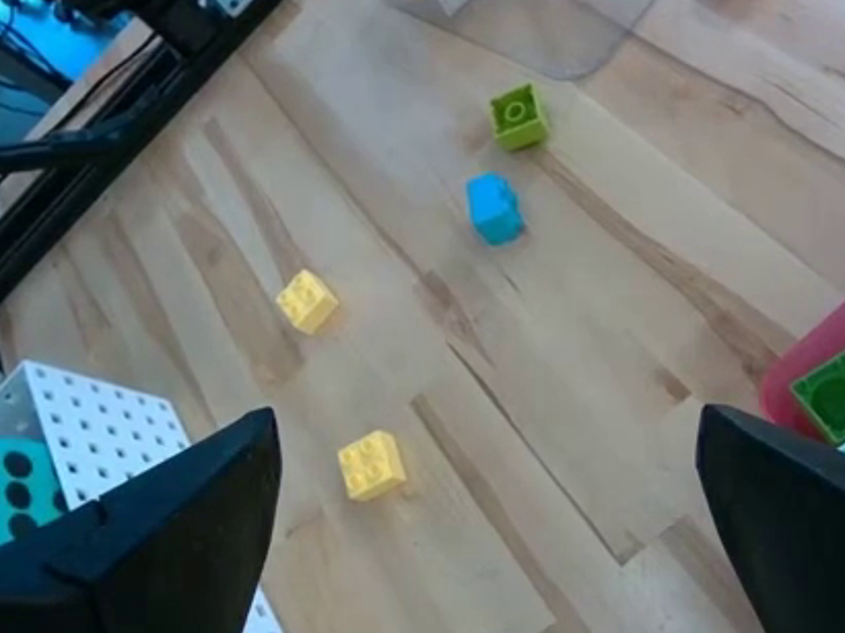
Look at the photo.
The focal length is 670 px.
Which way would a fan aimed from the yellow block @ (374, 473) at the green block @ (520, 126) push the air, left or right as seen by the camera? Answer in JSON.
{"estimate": "right"}

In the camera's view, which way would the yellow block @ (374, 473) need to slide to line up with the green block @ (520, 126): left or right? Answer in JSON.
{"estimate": "right"}

